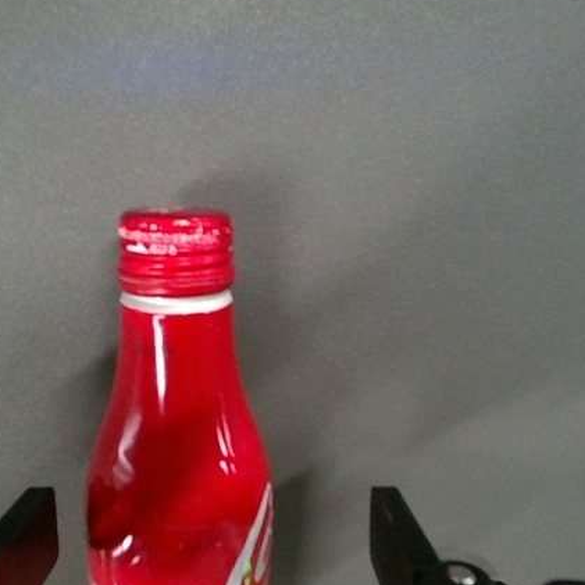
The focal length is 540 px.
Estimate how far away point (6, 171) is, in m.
0.14
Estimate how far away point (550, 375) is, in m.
0.18
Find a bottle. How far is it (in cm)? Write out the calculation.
Pixel: (177, 478)
Opposite edges: (100, 427), (256, 427)
Span in the image = 256 - 100 = 156 px
Real span ≈ 4.0 cm
Distance from the camera = focal length · real span / span in the image = 540 · 4.0 / 156 = 13.8 cm
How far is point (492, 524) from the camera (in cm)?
19.3
